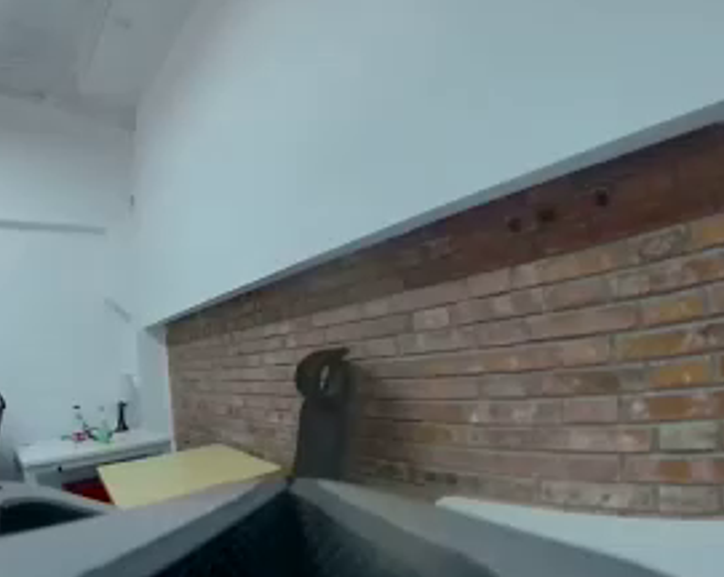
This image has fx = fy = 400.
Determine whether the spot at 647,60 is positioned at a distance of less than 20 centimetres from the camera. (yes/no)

No

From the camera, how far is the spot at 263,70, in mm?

1335 millimetres

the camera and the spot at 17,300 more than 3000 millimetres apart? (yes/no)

No

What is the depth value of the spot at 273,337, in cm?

148.7 centimetres

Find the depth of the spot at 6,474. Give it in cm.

148.2 centimetres

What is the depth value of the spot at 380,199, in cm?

96.0 centimetres

